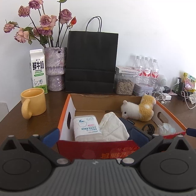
Q1. Estimate the real-world distance between the white-and-yellow plush sheep at (139, 110) and the crumpled white cloth at (113, 128).
[1] 25.7 cm [2] 12.9 cm
A1. [2] 12.9 cm

Q2. distance the yellow mug at (34, 102) and the white wipes pack at (86, 127)
[1] 65.9 cm [2] 37.5 cm [3] 21.4 cm
A2. [3] 21.4 cm

Q3. What depth would a depth sensor at the camera report for the white wipes pack at (86, 127)?
[1] 6.3 cm [2] 12.7 cm [3] 25.8 cm [4] 3.1 cm
A3. [3] 25.8 cm

Q4. Judging from the image, how far is the spot at pixel (106, 21) from the open cardboard box at (96, 148)?
[1] 106.7 cm [2] 174.7 cm [3] 286.2 cm [4] 65.1 cm
A4. [4] 65.1 cm

Q5. So is the open cardboard box at (96, 148) further from the camera than 48 cm, would you say?
[1] No [2] Yes
A5. [1] No

Q6. Which has the lower depth value, the crumpled white cloth at (113, 128) or the white-and-yellow plush sheep at (139, 110)?
[1] the white-and-yellow plush sheep [2] the crumpled white cloth
A6. [2] the crumpled white cloth

Q7. Estimate the real-world distance between the spot at pixel (42, 87) and the spot at pixel (81, 83).
[1] 11.4 cm [2] 6.3 cm [3] 20.7 cm [4] 37.3 cm
A7. [3] 20.7 cm

